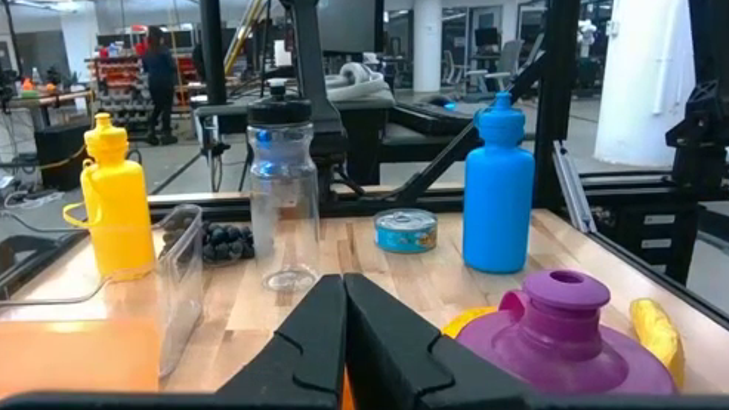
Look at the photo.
Zoomed in at the top of this image and scrolling down, which of the purple bottle at (586, 353) or the black lid comes into view first? the black lid
If a function returns true when its first argument is farther from the camera, does `check(the purple bottle at (586, 353), the black lid)` return true? no
If y coordinates were measured upward from the bottom edge of the photo, which of the purple bottle at (586, 353) or the black lid would have the smaller y? the purple bottle
Suppose a coordinate system puts the purple bottle at (586, 353) at a higher x than the black lid. Toward which image side, right or left, does x increase? right
A card covers exactly one half of the image, right or left. Which half must it be if the purple bottle at (586, 353) is showing? left
